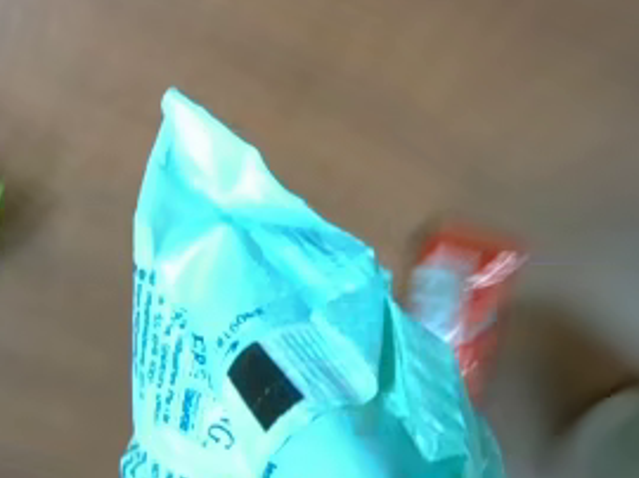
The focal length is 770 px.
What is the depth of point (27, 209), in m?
0.24
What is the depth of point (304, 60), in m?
0.25
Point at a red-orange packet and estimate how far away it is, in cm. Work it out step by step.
Pixel: (469, 259)
Opposite edges: (408, 293), (495, 322)
Apparent size = sqrt((495 - 408)**2 + (322 - 293)**2) = 92 px
Real size ~ 3.5 cm
Distance = focal length * real size / apparent size = 770 * 3.5 / 92 = 29.3 cm
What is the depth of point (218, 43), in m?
0.24
